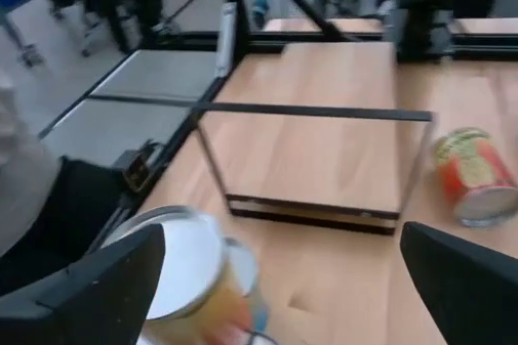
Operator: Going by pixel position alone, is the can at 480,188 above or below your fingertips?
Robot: Above
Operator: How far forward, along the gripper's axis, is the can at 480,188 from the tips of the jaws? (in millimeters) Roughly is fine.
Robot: 216 mm
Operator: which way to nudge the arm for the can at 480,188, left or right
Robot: Right
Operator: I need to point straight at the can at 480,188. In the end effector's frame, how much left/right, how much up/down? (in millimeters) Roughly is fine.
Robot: Right 217 mm, down 68 mm
